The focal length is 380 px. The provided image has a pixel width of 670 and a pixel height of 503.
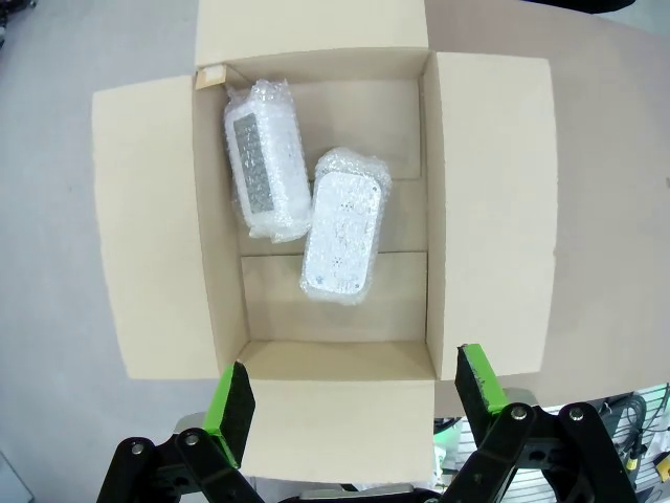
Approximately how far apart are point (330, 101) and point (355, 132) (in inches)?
1.98

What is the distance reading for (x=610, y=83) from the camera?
0.39m

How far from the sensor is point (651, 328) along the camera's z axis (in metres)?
0.46

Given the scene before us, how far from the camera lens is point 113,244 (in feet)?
1.23

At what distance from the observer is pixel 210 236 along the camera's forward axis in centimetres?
41.2

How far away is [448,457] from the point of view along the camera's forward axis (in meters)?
0.69

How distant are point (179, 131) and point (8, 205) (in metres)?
0.65

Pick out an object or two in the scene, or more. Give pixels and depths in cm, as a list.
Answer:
- open cardboard box (492, 210): 34.7 cm

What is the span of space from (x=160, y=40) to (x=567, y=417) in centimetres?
60.5

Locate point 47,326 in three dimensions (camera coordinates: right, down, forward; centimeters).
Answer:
(-70.6, 17.6, 73.6)

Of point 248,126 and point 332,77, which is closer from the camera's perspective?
point 248,126

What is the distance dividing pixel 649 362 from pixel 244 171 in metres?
0.71

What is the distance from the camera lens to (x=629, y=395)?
2.040 feet

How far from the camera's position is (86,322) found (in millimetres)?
713

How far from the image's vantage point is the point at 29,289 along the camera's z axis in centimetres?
69.5

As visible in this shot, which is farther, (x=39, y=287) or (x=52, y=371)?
(x=52, y=371)

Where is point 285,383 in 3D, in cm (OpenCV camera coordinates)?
(-5.6, 14.8, 42.0)

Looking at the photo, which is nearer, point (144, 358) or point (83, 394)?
point (144, 358)
